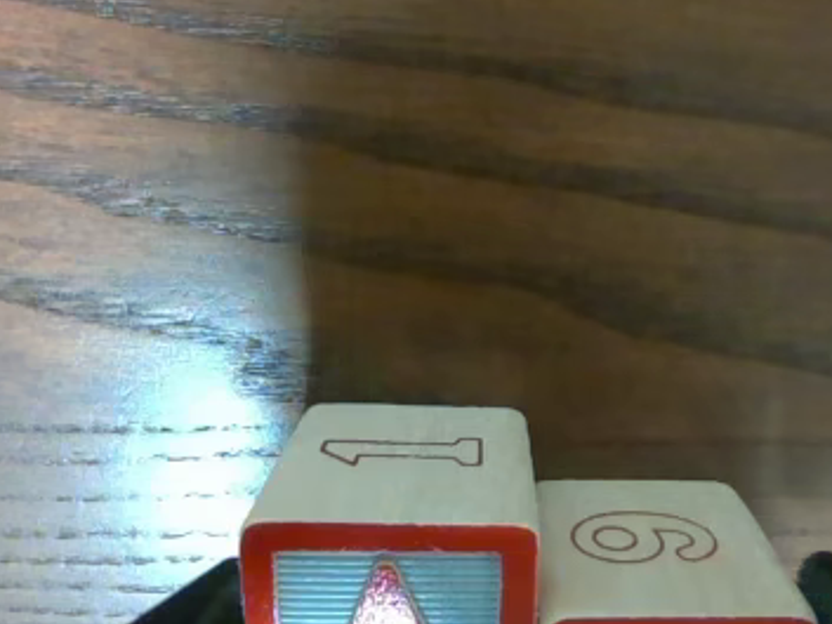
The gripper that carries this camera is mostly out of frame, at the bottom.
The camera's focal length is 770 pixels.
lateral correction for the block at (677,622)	right
